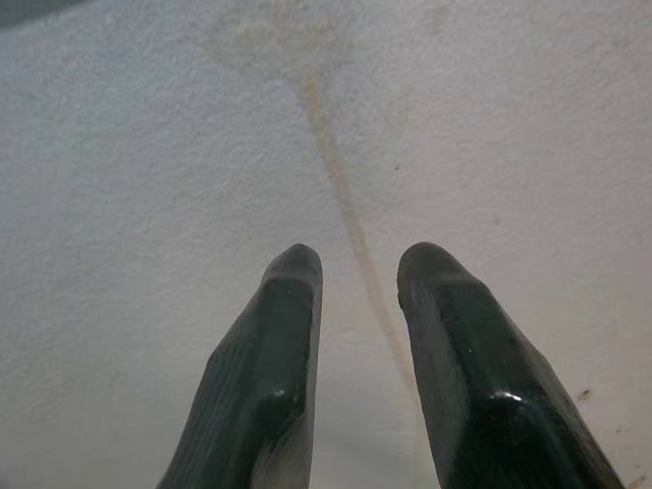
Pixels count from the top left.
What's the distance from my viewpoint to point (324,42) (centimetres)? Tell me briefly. The depth of point (324,42) is 17.5 cm.
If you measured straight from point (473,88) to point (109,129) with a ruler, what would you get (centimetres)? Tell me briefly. Between point (473,88) and point (109,129), the distance is 16.7 cm.
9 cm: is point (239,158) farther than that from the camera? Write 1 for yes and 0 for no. 1
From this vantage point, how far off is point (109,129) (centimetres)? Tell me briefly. Point (109,129) lies at roughly 18.7 cm from the camera.
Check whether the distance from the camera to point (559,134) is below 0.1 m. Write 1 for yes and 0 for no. 0
